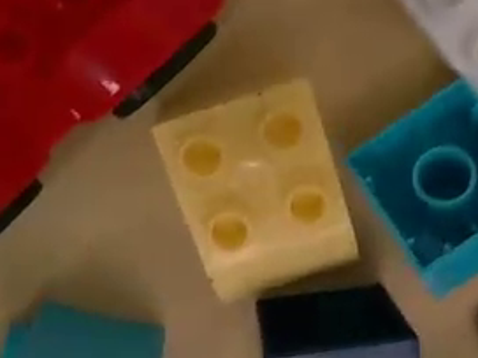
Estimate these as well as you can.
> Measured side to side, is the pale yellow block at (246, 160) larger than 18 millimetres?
Yes
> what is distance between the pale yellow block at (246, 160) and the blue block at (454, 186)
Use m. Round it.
0.05 metres
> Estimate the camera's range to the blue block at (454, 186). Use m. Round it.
0.15 metres
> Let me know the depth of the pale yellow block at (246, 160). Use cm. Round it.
14 centimetres
